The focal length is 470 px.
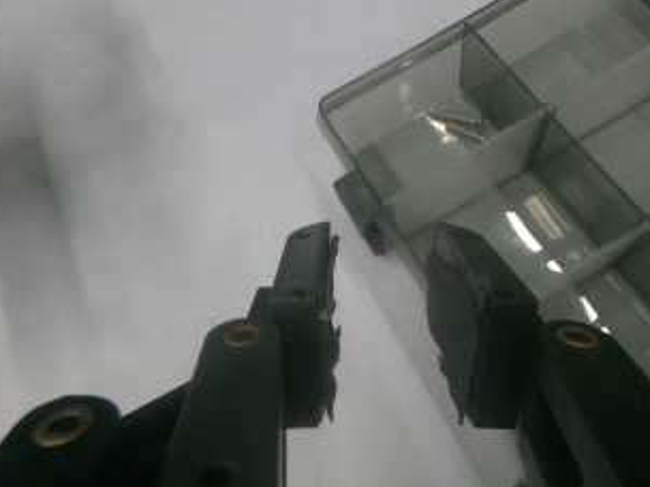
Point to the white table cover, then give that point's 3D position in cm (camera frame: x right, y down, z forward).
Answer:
[99, 197], at (-11.3, -2.3, 23.5)

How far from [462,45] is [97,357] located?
201 mm

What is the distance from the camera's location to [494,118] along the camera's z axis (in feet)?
0.623

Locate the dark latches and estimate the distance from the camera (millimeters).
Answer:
(360,210), 168 millimeters

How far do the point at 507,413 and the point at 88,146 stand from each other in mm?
247

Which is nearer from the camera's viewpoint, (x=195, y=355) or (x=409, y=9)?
(x=195, y=355)

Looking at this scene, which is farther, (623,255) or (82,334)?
(82,334)

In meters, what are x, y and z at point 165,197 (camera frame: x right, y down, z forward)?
(-0.077, -0.022, 0.226)

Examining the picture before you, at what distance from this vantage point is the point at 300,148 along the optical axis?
0.217 metres

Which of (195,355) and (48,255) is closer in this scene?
(195,355)

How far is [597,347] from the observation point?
0.065 metres

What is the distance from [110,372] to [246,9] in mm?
200

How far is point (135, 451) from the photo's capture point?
2.39 inches

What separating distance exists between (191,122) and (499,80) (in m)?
0.149

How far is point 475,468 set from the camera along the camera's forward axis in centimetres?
15.6

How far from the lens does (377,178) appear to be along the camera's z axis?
0.201 metres

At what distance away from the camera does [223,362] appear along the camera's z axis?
0.064 metres

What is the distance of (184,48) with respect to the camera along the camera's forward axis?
257 millimetres

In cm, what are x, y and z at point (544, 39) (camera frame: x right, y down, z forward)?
(9.6, -9.0, 20.0)
